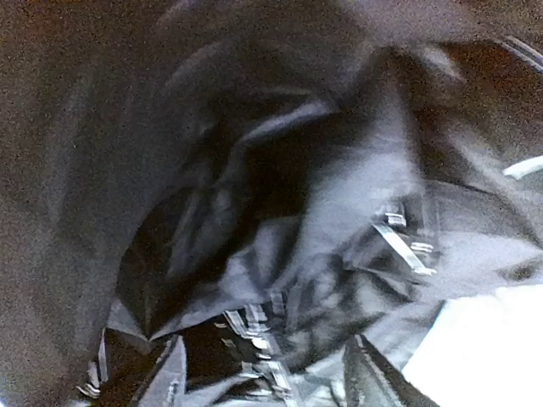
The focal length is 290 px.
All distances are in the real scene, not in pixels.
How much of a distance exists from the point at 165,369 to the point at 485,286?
168 millimetres

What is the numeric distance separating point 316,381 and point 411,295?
2.92 inches

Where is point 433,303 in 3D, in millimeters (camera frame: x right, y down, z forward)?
(97, 56, 139)

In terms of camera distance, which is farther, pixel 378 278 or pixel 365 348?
pixel 378 278

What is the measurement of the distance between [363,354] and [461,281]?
0.324ft

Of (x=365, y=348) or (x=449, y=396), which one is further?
(x=449, y=396)

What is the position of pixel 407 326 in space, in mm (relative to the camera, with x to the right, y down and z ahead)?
(82, 70, 142)

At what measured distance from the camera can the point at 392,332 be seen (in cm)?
14.4

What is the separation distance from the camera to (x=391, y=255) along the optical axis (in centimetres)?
14.7

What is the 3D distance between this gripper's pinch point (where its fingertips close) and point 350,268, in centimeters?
7.8

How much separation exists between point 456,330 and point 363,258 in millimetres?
73

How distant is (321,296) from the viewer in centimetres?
15.4

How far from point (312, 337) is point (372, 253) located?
0.193 feet

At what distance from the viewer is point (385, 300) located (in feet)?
0.48

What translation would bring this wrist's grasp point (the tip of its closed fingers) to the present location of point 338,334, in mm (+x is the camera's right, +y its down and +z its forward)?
(43, 23, 58)

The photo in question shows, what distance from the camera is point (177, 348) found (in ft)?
0.30

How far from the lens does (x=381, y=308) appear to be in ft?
0.49

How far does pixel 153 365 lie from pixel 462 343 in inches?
6.28

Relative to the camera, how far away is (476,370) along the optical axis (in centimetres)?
11.8

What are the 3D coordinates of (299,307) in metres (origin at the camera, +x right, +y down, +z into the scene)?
(0.020, 0.058, 0.155)

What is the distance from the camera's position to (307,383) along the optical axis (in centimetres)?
14.8

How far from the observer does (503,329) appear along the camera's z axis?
0.387 feet
